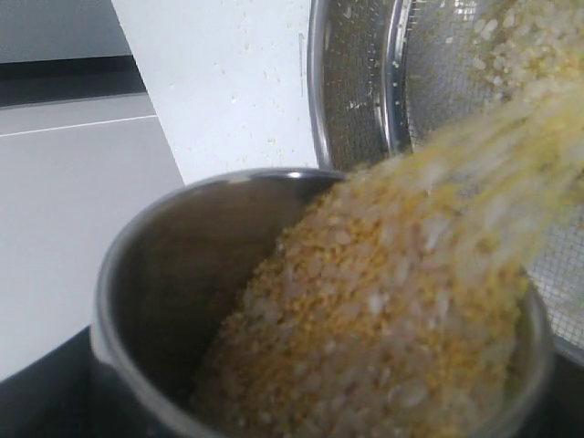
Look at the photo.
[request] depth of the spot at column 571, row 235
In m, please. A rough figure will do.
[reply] Approximately 0.16 metres.
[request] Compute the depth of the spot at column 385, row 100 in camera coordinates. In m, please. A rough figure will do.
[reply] Approximately 0.21 metres.
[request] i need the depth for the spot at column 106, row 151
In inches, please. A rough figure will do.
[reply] Approximately 37 inches.
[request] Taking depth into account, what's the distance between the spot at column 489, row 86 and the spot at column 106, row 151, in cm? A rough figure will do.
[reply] Approximately 90 centimetres.
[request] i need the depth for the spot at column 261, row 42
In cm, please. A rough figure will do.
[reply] Approximately 31 centimetres.
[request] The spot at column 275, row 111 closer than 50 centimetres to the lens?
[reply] Yep.
